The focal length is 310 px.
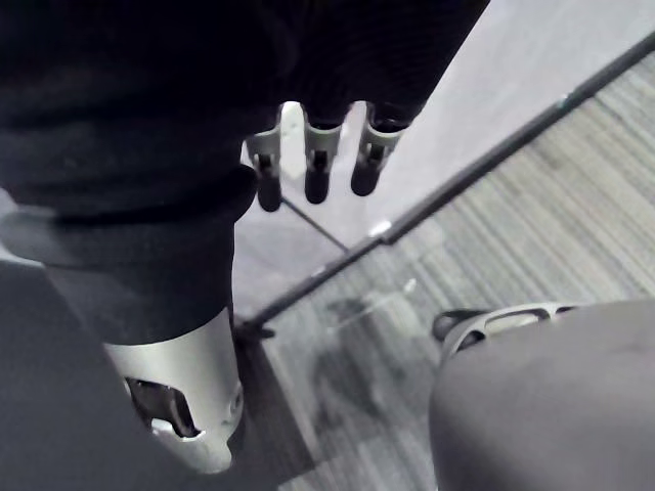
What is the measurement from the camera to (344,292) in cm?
61.4

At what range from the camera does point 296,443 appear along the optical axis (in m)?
0.59

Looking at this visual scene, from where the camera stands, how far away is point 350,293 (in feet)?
2.00

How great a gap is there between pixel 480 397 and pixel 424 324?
0.41m

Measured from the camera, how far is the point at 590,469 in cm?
9.7

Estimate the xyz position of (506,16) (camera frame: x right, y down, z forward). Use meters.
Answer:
(0.180, -0.228, 0.296)

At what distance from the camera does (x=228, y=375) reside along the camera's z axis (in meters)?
0.09

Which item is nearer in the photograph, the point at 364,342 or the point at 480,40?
the point at 480,40

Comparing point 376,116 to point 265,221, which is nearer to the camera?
point 376,116

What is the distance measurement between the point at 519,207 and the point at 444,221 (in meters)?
0.12

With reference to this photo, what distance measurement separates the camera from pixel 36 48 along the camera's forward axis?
0.03m

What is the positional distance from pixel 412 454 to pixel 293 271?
1.188ft

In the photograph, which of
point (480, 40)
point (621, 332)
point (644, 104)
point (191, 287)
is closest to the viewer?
point (191, 287)

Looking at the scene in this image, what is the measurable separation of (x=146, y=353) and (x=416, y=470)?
57.0 cm

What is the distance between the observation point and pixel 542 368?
0.443 ft

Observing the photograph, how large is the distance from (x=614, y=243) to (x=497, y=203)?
16.8 cm

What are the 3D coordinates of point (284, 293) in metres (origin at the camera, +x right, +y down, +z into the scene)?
(-0.071, 0.078, 0.616)

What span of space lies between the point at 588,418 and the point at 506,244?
1.517 ft

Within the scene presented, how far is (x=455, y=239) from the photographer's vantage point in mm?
545

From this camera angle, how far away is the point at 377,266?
59.7cm

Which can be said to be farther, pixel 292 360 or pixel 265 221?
pixel 292 360

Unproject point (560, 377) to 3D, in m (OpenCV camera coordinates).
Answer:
(0.100, 0.051, 0.126)

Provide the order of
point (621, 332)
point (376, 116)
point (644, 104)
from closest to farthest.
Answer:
point (376, 116), point (621, 332), point (644, 104)
